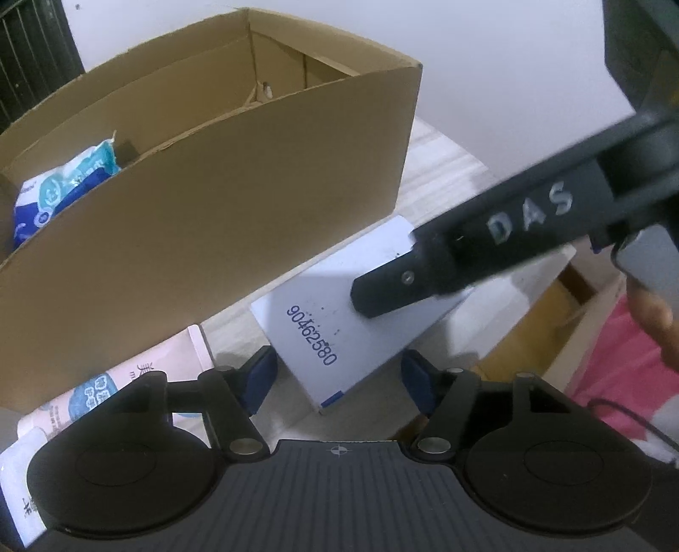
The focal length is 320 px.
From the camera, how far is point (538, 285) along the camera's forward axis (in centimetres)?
18.6

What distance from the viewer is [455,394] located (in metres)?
0.08

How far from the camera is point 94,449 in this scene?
1.87 inches

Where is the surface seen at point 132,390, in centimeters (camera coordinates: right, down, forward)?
(-6.3, 3.2, 7.5)

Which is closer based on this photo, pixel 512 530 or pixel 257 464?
pixel 512 530

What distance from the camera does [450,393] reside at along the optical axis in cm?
8.3

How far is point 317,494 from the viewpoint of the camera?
0.05m

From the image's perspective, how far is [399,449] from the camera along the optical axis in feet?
0.20

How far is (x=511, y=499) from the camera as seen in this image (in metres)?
0.04

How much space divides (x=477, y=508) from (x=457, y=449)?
1.8cm

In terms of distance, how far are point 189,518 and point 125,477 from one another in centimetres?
1.7

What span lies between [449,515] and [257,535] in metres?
0.03

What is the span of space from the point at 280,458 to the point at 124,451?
0.04 m

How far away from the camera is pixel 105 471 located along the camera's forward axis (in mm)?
42

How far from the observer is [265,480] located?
5.1 centimetres

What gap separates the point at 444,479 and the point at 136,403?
0.08m

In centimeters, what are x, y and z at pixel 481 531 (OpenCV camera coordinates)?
(2.2, 4.1, 3.7)

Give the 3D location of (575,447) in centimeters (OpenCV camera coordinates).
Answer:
(5.1, 3.7, 5.0)

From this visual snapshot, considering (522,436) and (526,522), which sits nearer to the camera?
(526,522)

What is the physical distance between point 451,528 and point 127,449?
0.07m

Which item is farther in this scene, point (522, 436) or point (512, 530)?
point (522, 436)
